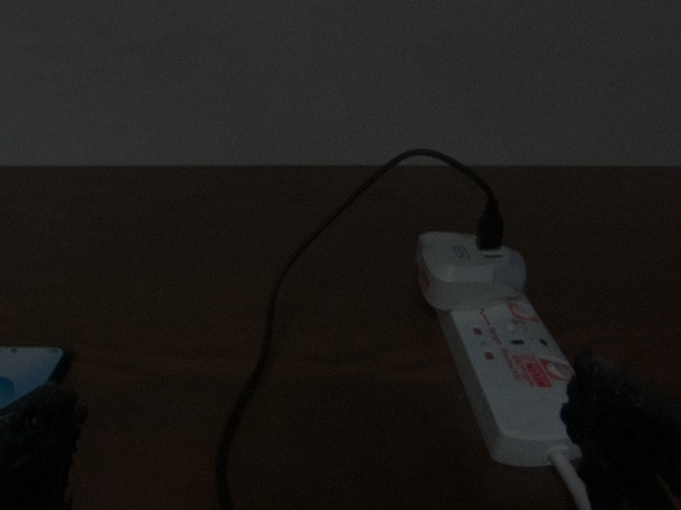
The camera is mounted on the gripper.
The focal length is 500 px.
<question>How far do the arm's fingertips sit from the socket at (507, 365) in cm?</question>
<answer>The fingertips are 23.9cm from the socket at (507, 365).</answer>
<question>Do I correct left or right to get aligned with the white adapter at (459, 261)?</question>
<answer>It's right for the white adapter at (459, 261).</answer>
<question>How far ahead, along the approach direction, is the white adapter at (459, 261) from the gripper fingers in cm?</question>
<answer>22.6cm forward.</answer>
